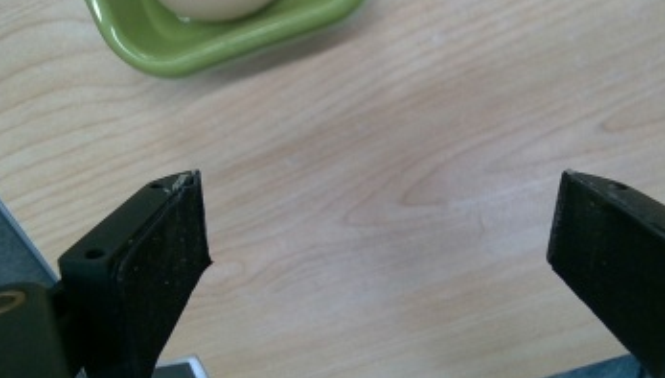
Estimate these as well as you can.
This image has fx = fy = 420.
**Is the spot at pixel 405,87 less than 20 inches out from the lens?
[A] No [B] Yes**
B

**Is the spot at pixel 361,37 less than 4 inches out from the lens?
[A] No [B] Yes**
A

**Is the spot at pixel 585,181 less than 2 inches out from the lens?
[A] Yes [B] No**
B

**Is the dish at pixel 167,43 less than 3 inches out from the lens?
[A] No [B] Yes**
A

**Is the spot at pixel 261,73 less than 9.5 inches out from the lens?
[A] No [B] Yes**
B

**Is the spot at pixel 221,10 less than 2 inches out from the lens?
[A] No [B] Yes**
A

